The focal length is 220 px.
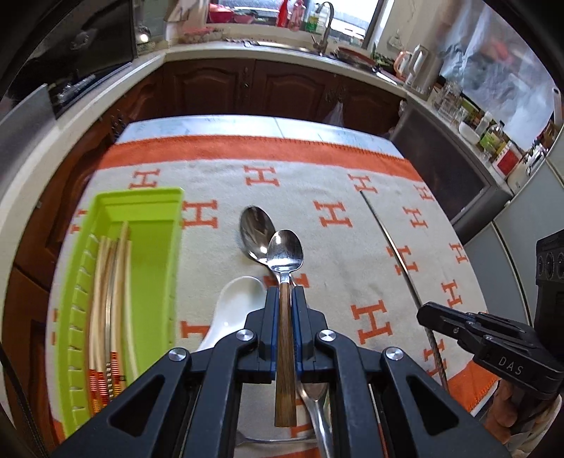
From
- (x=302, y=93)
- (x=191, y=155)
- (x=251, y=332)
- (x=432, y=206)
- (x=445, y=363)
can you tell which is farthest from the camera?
(x=302, y=93)

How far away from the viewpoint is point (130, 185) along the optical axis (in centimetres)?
25.2

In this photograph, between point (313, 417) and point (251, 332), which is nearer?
point (251, 332)

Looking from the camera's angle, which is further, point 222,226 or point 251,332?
point 222,226

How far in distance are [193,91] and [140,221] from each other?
29.16 inches

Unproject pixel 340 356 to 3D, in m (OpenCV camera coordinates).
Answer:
(0.022, 0.042, 0.068)

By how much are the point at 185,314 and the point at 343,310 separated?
0.160m

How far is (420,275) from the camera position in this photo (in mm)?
262

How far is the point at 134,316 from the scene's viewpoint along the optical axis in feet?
0.541

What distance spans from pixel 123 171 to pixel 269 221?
0.830ft

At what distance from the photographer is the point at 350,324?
0.681 ft

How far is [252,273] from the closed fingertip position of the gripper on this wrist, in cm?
9.4

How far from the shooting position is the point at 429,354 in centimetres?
19.6

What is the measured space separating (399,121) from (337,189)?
89.9cm

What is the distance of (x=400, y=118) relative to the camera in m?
0.842

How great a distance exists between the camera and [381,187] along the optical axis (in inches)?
13.93

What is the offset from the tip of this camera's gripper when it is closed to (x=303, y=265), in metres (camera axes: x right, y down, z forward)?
(0.026, -0.006, 0.106)

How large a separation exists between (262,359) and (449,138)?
96.2 cm

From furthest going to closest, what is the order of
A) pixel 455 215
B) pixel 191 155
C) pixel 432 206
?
pixel 455 215 → pixel 432 206 → pixel 191 155

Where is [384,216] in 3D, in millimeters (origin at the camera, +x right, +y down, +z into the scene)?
(164, -35, 312)

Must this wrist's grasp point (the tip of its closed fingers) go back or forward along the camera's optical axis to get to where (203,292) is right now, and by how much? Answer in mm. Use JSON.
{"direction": "forward", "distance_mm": 68}

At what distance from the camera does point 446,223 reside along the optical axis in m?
0.350

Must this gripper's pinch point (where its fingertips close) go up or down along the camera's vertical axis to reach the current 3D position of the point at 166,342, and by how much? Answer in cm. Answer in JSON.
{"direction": "down", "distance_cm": 4.0}

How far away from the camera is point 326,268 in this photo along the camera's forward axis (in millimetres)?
241

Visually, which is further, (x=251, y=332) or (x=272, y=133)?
(x=272, y=133)

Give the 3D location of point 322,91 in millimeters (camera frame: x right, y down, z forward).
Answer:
(178, -630, 760)

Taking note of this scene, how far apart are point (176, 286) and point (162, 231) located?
0.070 m
